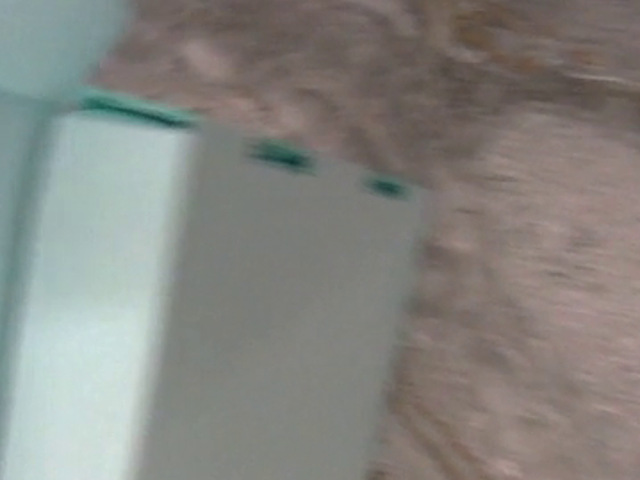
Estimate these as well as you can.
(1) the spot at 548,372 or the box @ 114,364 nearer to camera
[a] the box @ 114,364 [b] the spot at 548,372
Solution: a
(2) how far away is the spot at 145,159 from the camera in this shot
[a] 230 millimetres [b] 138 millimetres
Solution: b
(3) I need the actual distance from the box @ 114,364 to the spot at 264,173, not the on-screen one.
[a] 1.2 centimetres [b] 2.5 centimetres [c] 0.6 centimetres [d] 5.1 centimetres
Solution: d
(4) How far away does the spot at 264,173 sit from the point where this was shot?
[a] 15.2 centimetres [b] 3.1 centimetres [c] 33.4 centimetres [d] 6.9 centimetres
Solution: a
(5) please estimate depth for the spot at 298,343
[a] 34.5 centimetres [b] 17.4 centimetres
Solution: b
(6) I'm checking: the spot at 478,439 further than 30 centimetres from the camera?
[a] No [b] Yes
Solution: a
